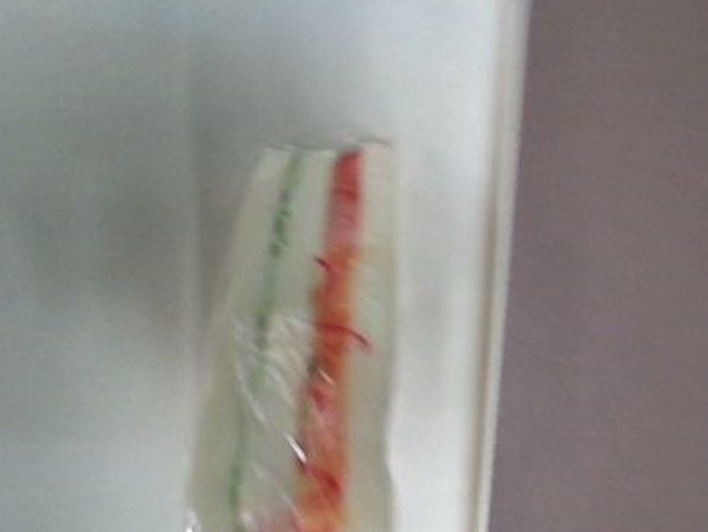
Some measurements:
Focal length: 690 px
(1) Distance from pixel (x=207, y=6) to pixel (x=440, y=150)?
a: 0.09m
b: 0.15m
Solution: a
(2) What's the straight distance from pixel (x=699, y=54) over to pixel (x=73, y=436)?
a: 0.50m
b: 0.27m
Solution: b
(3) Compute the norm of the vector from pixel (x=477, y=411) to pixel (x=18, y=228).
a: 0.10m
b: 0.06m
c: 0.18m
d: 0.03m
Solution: c
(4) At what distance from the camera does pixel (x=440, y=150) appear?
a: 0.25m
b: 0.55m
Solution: a
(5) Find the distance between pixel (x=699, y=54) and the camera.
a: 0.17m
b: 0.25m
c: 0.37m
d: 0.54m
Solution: b
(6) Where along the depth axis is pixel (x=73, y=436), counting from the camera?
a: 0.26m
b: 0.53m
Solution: a
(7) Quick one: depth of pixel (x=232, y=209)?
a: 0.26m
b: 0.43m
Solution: a
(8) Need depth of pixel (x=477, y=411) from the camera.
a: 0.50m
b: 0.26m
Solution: b
